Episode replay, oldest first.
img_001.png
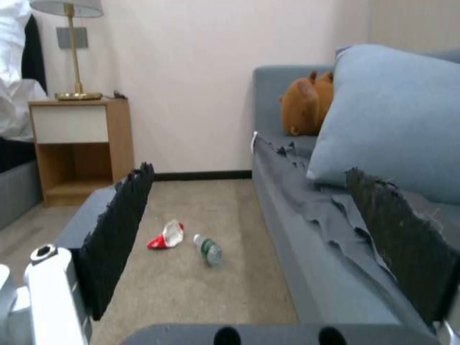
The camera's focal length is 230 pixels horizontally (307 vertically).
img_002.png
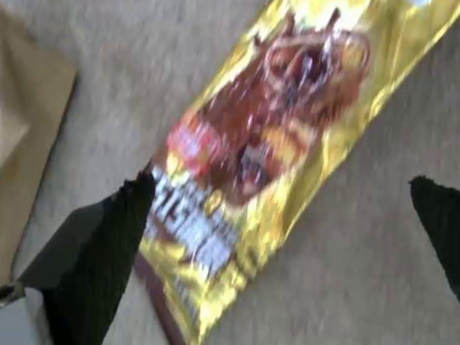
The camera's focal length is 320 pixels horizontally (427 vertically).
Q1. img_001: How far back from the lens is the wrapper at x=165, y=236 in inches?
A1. 38.7

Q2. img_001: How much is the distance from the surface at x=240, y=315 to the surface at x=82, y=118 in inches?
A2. 43.5

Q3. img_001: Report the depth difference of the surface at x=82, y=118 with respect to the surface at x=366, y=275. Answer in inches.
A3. 36.0

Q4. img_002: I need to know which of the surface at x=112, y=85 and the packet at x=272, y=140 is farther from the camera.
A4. surface at x=112, y=85

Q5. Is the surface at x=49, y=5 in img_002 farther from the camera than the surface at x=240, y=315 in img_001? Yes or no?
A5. No.

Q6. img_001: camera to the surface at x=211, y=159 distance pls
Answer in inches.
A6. 65.3

